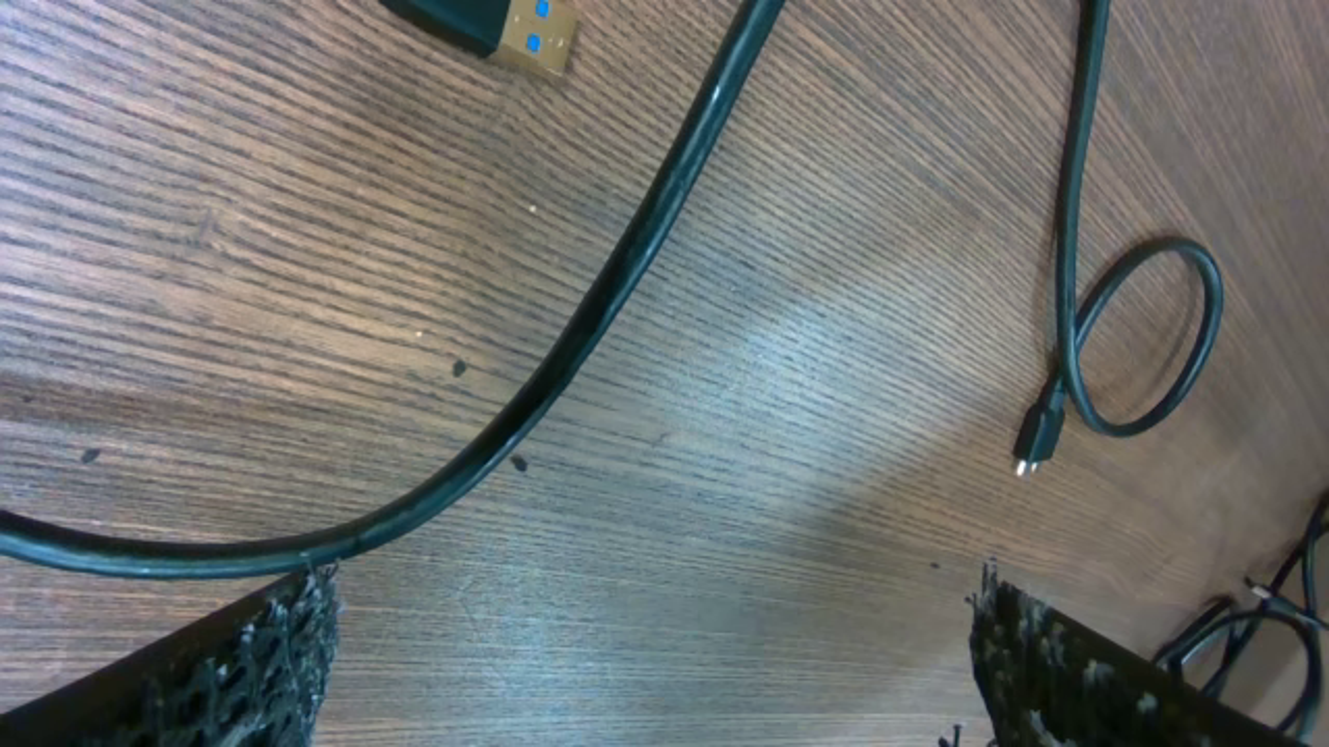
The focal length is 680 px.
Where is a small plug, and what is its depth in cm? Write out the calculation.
Pixel: (1041, 432)
Edges: (1025, 476), (1056, 381)
Size in pixels = √((1056 - 1025)² + (476 - 381)²) = 100 px
Actual size ≈ 3.8 cm
Depth = focal length × actual size / size in pixels = 680 × 3.8 / 100 = 25.8 cm
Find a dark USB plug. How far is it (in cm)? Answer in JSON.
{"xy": [520, 32], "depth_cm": 11.2}
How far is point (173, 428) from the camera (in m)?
0.117
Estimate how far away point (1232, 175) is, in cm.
25.2
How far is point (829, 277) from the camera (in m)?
0.175
